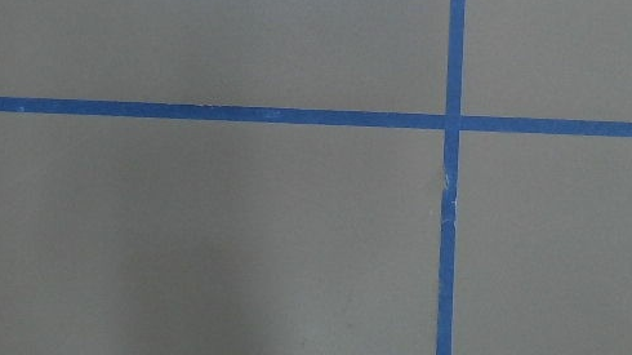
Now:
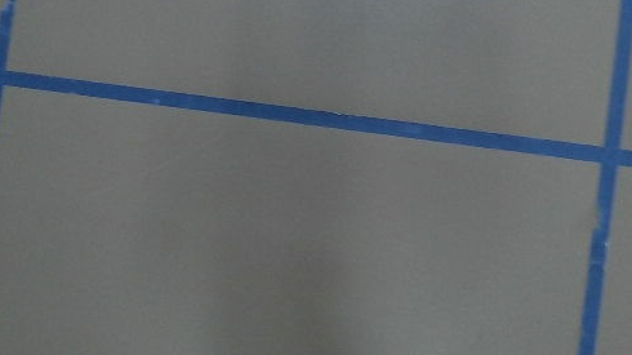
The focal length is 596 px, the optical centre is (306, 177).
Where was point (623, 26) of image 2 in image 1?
[453, 4]
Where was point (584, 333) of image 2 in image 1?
[444, 286]
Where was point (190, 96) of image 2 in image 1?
[55, 100]
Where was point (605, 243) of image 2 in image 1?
[454, 202]
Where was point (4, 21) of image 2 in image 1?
out of view
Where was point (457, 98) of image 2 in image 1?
[310, 82]
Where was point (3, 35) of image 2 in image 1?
out of view
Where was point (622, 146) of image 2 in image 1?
[462, 113]
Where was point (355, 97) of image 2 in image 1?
[216, 88]
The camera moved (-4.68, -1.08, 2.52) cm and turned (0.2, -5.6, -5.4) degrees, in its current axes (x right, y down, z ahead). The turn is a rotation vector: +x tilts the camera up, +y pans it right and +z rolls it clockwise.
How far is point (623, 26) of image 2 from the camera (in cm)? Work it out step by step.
Match in image 1: (453, 4)
Lens distortion: small
Corrected for the turn = (453, 4) rotated by (-0.2, 5.6, 5.4) degrees = (533, 19)
Shift in x = 533 − 623 = -90 px
Pixels from centre = 533 − 306 = 227 px
Depth = (focal length × move right − pixels from centre × move ahead) / shift = (596 × (-4.68) − 227 × 2.52) / (-90) = (-2789.28 − 572.04) / (-90) = -3361.32 / (-90) = 37.3 cm
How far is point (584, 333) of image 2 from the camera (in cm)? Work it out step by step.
Match in image 1: (444, 286)
Lens distortion: small
Corrected for the turn = (444, 286) rotated by (-0.2, 5.6, 5.4) degrees = (496, 307)
Shift in x = 496 − 584 = -88 px
Pixels from centre = 496 − 306 = 190 px
Depth = (focal length × move right − pixels from centre × move ahead) / shift = (596 × (-4.68) − 190 × 2.52) / (-88) = (-2789.28 − 478.8) / (-88) = -3268.08 / (-88) = 37.1 cm
